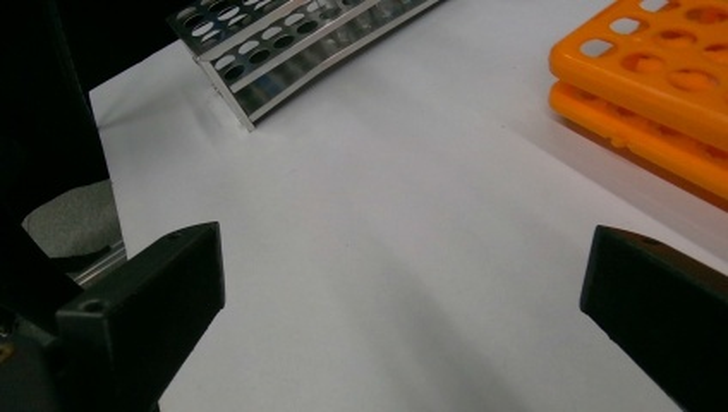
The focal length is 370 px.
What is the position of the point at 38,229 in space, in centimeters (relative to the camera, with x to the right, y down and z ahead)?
(-134.1, 9.0, 153.0)

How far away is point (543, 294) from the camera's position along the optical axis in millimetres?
175

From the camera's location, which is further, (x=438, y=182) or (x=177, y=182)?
(x=177, y=182)

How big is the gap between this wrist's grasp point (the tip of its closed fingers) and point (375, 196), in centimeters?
12.7

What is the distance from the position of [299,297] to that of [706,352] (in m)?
0.18

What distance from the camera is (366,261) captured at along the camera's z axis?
213 mm

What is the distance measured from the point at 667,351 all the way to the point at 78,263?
157.4 centimetres

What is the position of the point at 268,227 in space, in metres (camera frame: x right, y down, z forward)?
(-0.063, 0.013, 0.248)

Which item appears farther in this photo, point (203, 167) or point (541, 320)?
point (203, 167)

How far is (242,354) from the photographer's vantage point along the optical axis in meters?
0.20

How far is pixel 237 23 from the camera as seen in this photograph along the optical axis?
0.898 feet

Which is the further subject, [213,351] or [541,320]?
[213,351]

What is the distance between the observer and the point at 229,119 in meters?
0.34

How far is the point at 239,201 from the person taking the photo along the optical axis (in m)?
0.27

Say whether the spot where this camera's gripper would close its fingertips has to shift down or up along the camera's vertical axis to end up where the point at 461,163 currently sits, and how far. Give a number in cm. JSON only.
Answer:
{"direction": "up", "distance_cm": 3.5}

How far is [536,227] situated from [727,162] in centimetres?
8.2

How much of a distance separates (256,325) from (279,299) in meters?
0.02

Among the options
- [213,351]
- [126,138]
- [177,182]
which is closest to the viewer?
[213,351]

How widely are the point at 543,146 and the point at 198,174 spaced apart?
25.6cm

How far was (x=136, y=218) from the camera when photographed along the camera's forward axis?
292 millimetres

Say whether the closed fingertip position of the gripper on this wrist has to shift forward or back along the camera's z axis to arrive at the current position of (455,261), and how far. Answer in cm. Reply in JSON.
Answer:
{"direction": "forward", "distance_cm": 8.5}

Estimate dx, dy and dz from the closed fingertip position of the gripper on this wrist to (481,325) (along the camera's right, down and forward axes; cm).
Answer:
(4.7, 4.7, 6.2)

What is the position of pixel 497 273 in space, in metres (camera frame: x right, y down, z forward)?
(0.068, 0.033, 0.187)

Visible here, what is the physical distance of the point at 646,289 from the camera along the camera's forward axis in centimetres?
7.4

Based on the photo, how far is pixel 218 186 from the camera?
28.7 centimetres

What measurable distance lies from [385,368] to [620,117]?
17.5 cm

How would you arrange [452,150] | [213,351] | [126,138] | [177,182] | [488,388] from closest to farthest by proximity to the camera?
[488,388] < [213,351] < [452,150] < [177,182] < [126,138]
